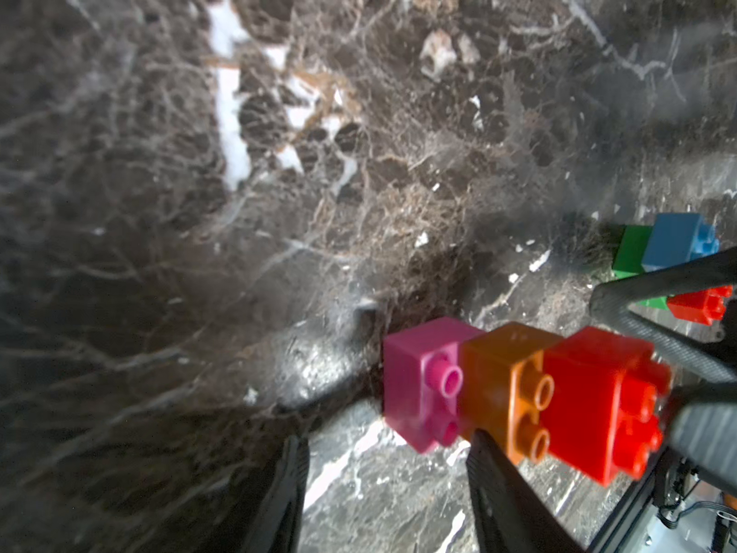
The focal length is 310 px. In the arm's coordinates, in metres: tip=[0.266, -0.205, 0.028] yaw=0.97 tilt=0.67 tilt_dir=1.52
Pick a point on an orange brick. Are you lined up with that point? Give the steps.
Orange brick: at (505, 396)
Spot straight below the gripper: (358, 418)
Gap right in the image ~ 0.025 m
Gap up in the image ~ 0.018 m
Image right, in the arm's axes = (cos(yaw), sin(yaw)) = (cos(0.97), sin(0.97)) = (0.565, 0.825)
Image up, in the arm's axes = (-sin(yaw), cos(yaw)) = (-0.825, 0.565)
Move = gap right * image right + gap up * image up = 0.025 * (0.565, 0.825) + 0.018 * (-0.825, 0.565) = (-0.001, 0.031) m
New position = tip + move = (0.266, -0.205) + (-0.001, 0.031) = (0.265, -0.174) m
Distance to move = sqrt((-0.001)**2 + 0.031**2) = 0.031 m
Lined up (within 0.02 m)? 0.031 >= 0.02, so no
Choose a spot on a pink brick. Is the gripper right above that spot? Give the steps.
Pink brick: at (422, 371)
Spot straight below the gripper: (358, 418)
Gap right in the image ~ 0.011 m
Gap up in the image ~ 0.022 m
Image right, in the arm's axes = (cos(yaw), sin(yaw)) = (cos(0.97), sin(0.97)) = (0.565, 0.825)
Image up, in the arm's axes = (-sin(yaw), cos(yaw)) = (-0.825, 0.565)
Move = gap right * image right + gap up * image up = 0.011 * (0.565, 0.825) + 0.022 * (-0.825, 0.565) = (-0.012, 0.022) m
New position = tip + move = (0.266, -0.205) + (-0.012, 0.022) = (0.254, -0.183) m
Distance to move = sqrt((-0.012)**2 + 0.022**2) = 0.025 m
Lined up (within 0.02 m)? 0.025 >= 0.02, so no
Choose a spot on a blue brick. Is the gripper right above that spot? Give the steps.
Blue brick: at (682, 240)
Spot straight below the gripper: (358, 418)
Gap right in the image ~ 0.185 m
Gap up in the image ~ 0.053 m
Image right, in the arm's axes = (cos(yaw), sin(yaw)) = (cos(0.97), sin(0.97)) = (0.565, 0.825)
Image up, in the arm's axes = (-sin(yaw), cos(yaw)) = (-0.825, 0.565)
Move = gap right * image right + gap up * image up = 0.185 * (0.565, 0.825) + 0.053 * (-0.825, 0.565) = (0.061, 0.183) m
New position = tip + move = (0.266, -0.205) + (0.061, 0.183) = (0.327, -0.022) m
Distance to move = sqrt(0.061**2 + 0.183**2) = 0.193 m
Lined up (within 0.02 m)? 0.193 >= 0.02, so no
